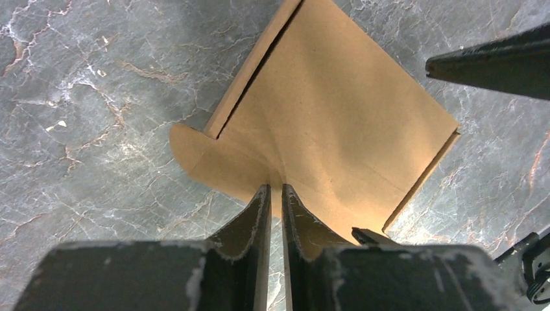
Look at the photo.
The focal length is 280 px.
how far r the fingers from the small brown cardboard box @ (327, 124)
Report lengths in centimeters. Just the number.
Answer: 4.4
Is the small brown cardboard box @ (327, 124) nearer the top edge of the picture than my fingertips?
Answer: yes
